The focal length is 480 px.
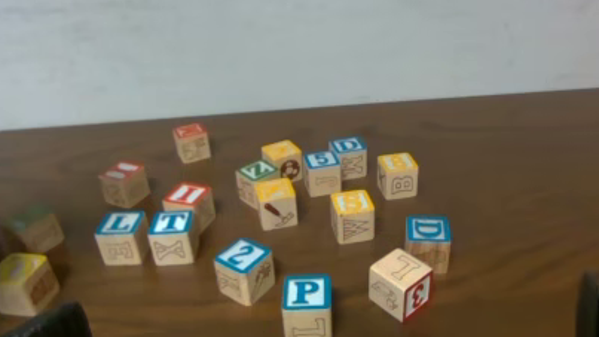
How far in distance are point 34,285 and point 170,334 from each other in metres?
0.100

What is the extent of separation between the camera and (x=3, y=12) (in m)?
0.555

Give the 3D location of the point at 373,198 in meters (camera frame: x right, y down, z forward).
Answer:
(0.068, 0.027, 0.436)

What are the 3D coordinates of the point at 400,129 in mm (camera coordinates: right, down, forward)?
(118, -45, 555)

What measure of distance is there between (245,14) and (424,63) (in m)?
0.228

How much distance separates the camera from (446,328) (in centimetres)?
30.3

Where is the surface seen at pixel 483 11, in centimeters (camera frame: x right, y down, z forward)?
(22.6, -19.3, 57.6)

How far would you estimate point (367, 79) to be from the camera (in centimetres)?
61.1

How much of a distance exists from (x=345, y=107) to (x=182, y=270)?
1.081ft

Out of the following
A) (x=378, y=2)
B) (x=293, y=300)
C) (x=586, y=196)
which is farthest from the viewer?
(x=378, y=2)

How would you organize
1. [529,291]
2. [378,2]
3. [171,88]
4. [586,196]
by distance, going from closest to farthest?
[529,291], [586,196], [378,2], [171,88]

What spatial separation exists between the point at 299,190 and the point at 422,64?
265 mm

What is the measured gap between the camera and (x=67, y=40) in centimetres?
57.2

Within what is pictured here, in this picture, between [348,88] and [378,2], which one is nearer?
[378,2]

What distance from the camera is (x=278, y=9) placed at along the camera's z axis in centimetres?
56.6

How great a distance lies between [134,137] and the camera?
58.2 cm

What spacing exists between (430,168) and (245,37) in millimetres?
270

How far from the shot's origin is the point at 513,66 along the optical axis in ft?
2.004

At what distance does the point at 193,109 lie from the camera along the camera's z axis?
2.032 ft

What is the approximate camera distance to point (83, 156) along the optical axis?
54.5 cm

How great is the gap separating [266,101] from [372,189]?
0.227 m

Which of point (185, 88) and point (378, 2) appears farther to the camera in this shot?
point (185, 88)

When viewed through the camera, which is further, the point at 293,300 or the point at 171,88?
the point at 171,88
